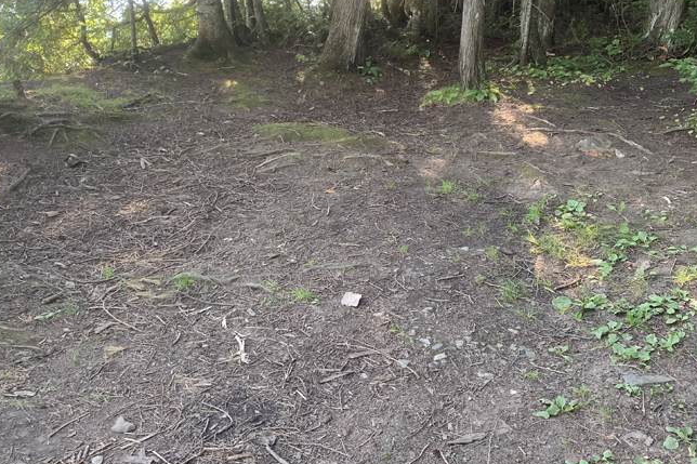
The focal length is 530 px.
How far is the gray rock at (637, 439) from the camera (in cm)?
283.8
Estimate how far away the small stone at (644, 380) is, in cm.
323.2
